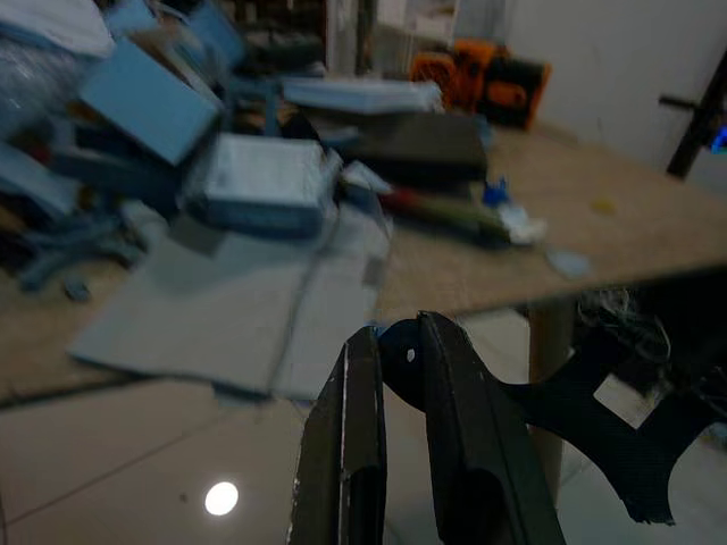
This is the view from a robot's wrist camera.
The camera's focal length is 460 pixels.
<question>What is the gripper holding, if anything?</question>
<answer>It is holding a flat black piece with branching ends.</answer>
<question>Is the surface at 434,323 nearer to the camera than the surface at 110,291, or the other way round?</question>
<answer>It's the surface at 434,323.</answer>
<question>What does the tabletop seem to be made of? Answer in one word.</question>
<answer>Wood</answer>
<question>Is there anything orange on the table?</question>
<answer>Yes, there is an orange and black object at the back of the table.</answer>
